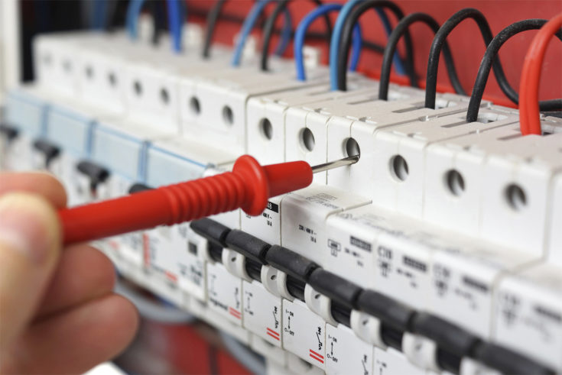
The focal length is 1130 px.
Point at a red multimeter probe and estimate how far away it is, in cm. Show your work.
Position in the image: (192, 198)
Edge pixels: (63, 228), (357, 160)
Apparent size = √((357 - 63)² + (228 - 160)²) = 302 px
True size ≈ 9.5 cm
Depth = focal length · true size / apparent size = 1130 · 9.5 / 302 = 35.5 cm
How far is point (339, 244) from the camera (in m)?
0.38
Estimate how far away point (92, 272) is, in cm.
34.6
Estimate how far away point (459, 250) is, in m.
0.35
